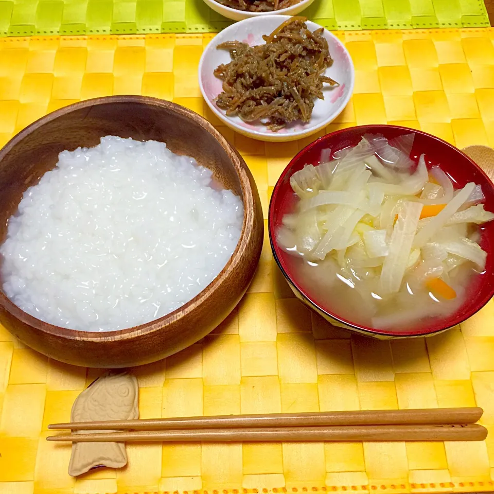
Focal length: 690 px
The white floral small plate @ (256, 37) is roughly 9.6 cm across.
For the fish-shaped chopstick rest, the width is 3.3 cm.
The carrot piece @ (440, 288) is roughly 0.8 cm across.
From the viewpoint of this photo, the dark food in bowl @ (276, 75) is 42.3 cm away.
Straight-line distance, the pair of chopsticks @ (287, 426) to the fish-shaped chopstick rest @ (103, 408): 9.4 cm.
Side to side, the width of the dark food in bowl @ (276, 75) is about 7.6 cm.
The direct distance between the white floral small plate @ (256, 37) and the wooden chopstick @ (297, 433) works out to 25.5 cm.
